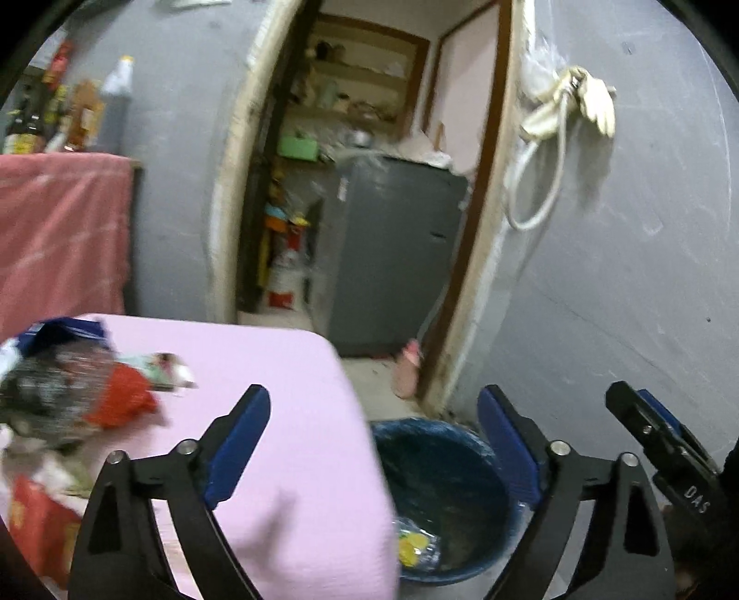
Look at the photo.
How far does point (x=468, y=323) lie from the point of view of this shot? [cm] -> 84.4 centimetres
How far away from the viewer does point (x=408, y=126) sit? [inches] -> 63.1 inches
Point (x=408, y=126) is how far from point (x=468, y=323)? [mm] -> 1485 millimetres
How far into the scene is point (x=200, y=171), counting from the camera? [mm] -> 489 millimetres
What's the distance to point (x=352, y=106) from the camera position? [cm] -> 155.9 centimetres
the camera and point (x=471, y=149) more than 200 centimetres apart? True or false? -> false
